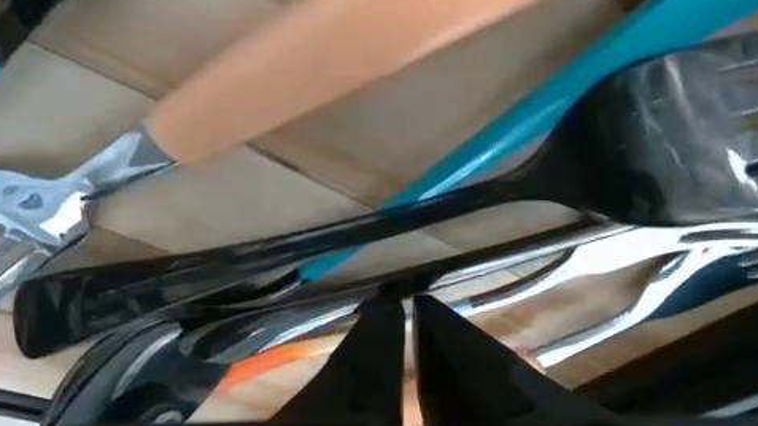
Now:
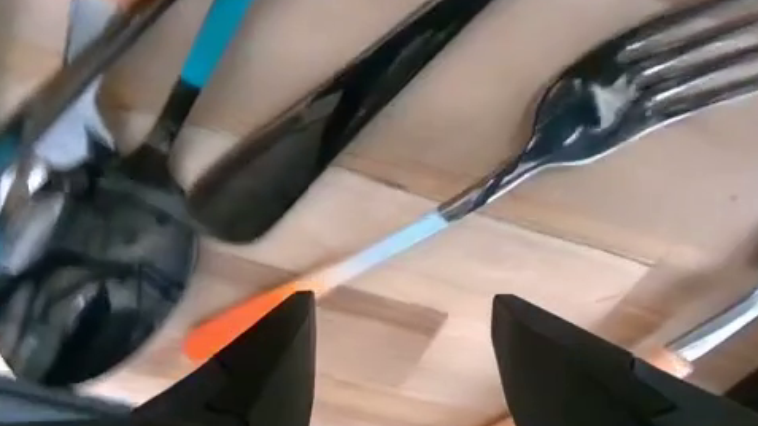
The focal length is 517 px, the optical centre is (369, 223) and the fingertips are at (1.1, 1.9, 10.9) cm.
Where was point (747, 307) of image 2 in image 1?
[607, 327]
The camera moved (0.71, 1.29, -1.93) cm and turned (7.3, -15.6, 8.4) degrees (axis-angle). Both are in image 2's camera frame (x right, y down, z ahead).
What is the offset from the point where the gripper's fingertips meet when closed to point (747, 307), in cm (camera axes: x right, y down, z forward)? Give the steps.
In image 1: (607, 327)
Lens distortion: small
Without the rotation = (607, 327) rotated by (-7.3, 15.6, -8.4) degrees = (843, 369)
Disparity in x = 843 − 747 = 96 px
Pixels from centre = 843 − 369 = 474 px
Depth = (focal length × move right − pixels from centre × move ahead) ÷ disparity = (517 × 0.71 − 474 × (-1.93)) ÷ 96 = (367.07 − (-914.82)) ÷ 96 = 1281.89 ÷ 96 = 13.4 cm
Right of the camera ≈ 10.0 cm
Down from the camera ≈ 2.2 cm
From the fingertips = (right, down, depth) − fingertips = (10.0, 2.2, 13.4) − (1.1, 1.9, 10.9) = (8.9, 0.3, 2.5) cm
Between the fingers? no
